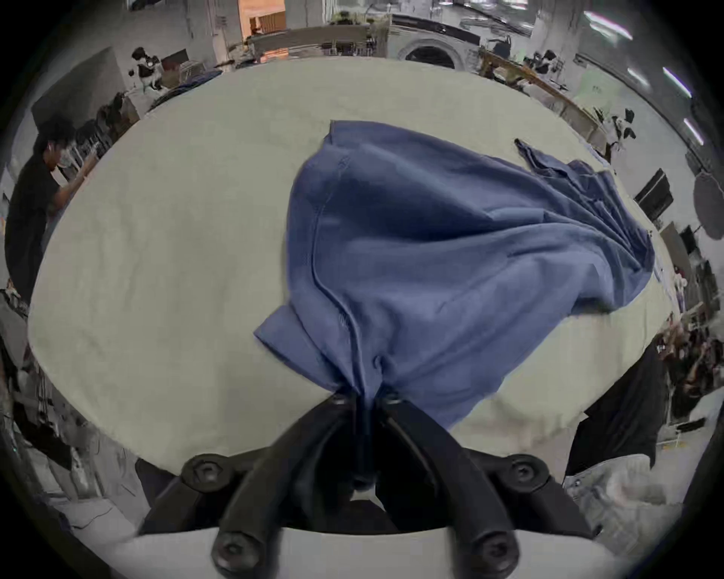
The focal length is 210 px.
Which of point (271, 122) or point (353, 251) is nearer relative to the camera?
point (353, 251)

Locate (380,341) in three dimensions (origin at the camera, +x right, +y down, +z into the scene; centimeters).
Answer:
(1.1, 3.0, 12.1)

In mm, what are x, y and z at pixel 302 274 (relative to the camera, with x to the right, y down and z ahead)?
(-37, -10, 129)

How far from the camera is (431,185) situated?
137 mm

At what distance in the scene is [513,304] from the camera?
136mm

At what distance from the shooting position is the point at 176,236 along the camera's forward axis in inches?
5.00

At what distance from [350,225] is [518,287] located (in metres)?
0.135

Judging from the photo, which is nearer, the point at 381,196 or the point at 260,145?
the point at 381,196

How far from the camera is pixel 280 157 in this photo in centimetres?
16.6

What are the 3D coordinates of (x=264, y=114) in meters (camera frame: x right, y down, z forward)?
(-0.133, -0.239, 0.207)

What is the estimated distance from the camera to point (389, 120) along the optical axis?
0.211 metres

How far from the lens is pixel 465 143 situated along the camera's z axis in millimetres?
209

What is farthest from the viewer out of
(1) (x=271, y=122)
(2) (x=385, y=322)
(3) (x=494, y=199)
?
(1) (x=271, y=122)

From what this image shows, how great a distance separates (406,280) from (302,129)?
0.663 ft

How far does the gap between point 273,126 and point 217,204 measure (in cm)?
13.5

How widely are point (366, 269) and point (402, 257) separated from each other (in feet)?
0.082

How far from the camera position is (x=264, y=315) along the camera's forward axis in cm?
12.2

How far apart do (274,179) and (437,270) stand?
0.479 ft

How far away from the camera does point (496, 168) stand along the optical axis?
0.155 m

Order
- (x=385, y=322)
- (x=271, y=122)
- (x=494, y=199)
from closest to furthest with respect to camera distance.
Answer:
(x=385, y=322) < (x=494, y=199) < (x=271, y=122)

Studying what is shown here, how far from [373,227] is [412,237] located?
2.9 centimetres

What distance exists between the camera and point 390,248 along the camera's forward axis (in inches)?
5.50
